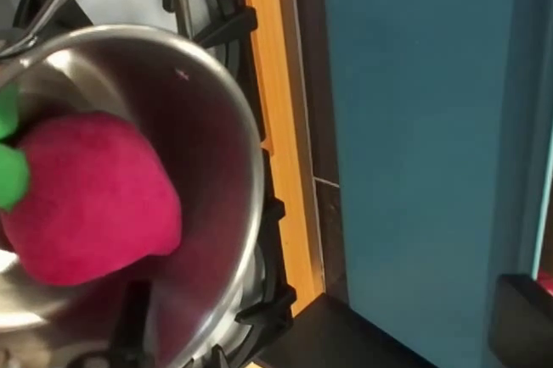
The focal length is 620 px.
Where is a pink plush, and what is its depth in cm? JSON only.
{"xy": [92, 220], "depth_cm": 22.1}
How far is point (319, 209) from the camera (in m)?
0.426
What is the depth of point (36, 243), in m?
0.223
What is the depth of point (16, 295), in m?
0.252
